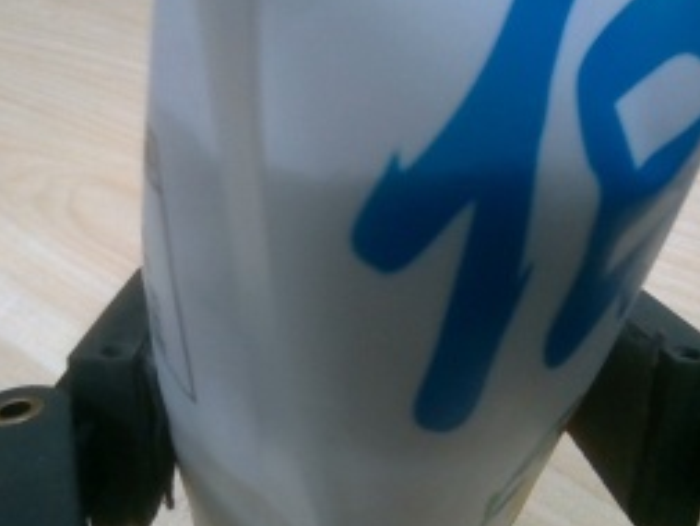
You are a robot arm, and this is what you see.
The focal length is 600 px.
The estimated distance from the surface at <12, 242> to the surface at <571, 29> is 22cm.
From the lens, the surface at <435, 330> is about 4cm away.
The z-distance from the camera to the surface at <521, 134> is 3cm.
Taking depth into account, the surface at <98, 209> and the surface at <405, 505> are 21cm apart.
